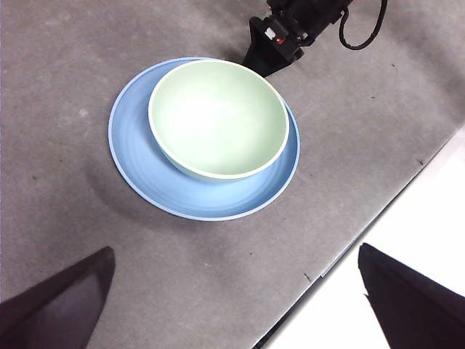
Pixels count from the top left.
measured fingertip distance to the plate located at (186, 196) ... 21.7cm.
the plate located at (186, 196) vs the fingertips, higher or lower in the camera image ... Higher.
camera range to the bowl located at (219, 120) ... 38.0cm.
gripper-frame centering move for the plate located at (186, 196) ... Left 5.3cm / down 6.6cm.
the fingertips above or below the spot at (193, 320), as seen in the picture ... Above.
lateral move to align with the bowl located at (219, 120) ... Left 2.3cm.
